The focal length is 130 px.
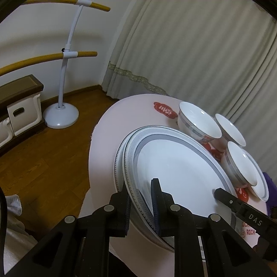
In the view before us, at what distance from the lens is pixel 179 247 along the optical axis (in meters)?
0.04

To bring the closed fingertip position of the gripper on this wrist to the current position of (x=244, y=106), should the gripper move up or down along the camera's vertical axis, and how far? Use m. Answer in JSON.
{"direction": "up", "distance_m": 0.319}

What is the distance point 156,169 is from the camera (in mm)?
160

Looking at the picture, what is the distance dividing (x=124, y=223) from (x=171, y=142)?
147mm

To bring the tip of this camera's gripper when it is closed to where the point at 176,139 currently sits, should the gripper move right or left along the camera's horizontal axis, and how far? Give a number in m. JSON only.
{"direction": "right", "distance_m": 0.055}

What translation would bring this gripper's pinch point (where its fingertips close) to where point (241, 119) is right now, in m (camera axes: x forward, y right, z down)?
(0.771, 0.850, -0.214)

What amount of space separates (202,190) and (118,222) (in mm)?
152

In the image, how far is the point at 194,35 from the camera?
891 mm

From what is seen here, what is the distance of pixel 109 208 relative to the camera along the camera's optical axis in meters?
0.07

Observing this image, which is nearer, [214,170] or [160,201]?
[160,201]

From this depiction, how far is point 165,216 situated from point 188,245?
0.086 feet

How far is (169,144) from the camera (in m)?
0.19

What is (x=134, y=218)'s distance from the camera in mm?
95

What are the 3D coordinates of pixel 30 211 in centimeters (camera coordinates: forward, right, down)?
(60.2, -73.0, 47.2)

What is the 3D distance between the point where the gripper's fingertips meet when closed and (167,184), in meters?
0.05

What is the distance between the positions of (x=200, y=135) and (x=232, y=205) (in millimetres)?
158

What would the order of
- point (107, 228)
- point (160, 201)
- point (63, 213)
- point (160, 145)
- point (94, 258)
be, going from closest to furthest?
point (94, 258) → point (107, 228) → point (160, 201) → point (160, 145) → point (63, 213)

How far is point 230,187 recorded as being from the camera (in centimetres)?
18.0

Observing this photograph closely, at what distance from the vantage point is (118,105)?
12.53 inches

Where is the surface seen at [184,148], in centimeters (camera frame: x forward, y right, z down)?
(20.2, 7.0, 1.5)

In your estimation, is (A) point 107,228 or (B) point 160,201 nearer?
(A) point 107,228

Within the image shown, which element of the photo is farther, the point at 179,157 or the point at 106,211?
the point at 179,157

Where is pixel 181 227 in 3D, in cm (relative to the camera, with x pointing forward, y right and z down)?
(5.5, 2.1, 4.4)

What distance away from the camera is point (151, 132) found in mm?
172

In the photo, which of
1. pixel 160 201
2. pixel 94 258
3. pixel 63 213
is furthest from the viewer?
pixel 63 213

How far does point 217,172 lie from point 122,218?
192 mm

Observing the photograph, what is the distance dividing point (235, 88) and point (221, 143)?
3.076 feet
